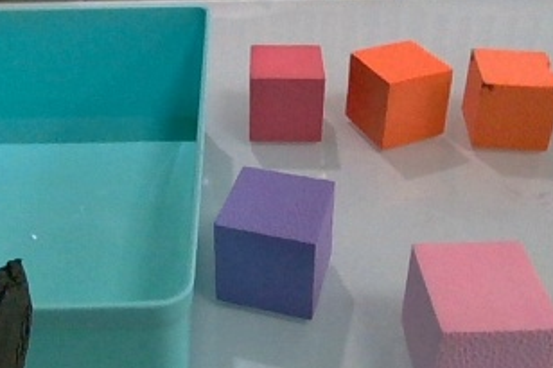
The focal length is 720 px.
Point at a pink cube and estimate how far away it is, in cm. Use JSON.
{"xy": [286, 74], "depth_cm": 55.6}
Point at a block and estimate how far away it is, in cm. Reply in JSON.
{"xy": [482, 325], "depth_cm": 33.4}
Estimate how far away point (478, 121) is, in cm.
55.6
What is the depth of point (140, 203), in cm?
51.4
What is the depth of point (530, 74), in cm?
55.0
